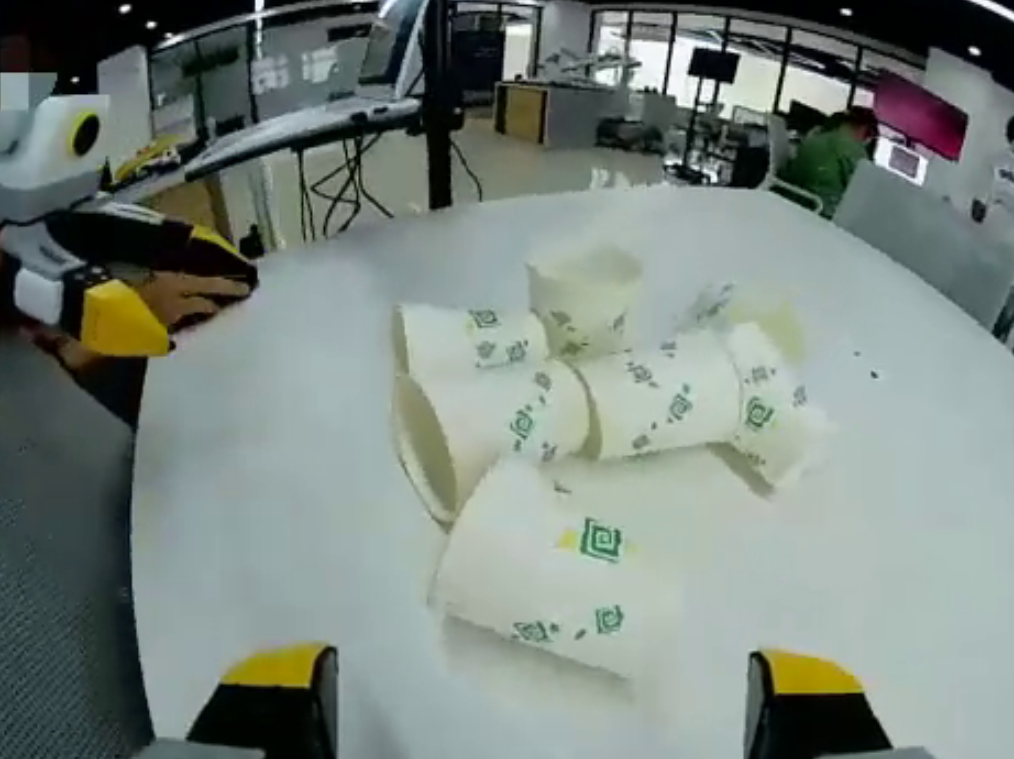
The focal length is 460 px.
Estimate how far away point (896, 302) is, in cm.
54.4
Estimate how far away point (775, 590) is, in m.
0.217
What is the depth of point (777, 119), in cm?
172.0
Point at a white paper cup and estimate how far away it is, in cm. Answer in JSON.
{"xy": [671, 394], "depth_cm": 23.7}
